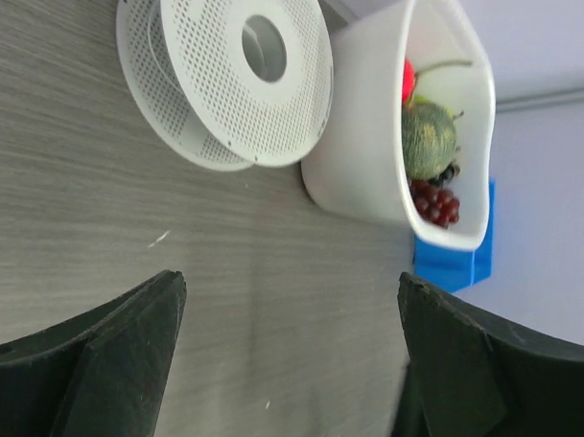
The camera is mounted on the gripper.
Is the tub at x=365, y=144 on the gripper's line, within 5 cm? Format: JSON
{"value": false}
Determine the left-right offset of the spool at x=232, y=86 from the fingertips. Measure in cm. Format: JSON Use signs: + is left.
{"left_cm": 4.7}
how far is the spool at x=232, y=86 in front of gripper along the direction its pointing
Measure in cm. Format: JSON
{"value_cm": 19.1}
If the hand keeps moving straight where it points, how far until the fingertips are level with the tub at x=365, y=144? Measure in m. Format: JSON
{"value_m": 0.225}
